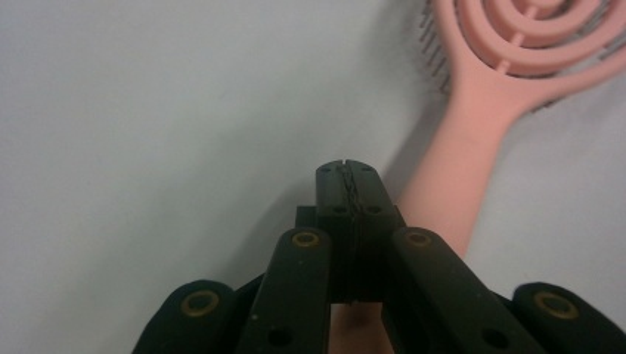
point x=61, y=83 to the brush handle near x=456, y=167 dist: 17.6 cm
depth of point x=564, y=267: 11.3 cm
distance from camera to the brush handle near x=456, y=167: 10.4 cm
point x=445, y=185 range from camera: 10.2 cm
camera range to point x=589, y=49: 9.9 cm
point x=61, y=83 depth estimate: 15.0 cm
straight-line distance point x=510, y=47 to point x=589, y=49: 2.3 cm
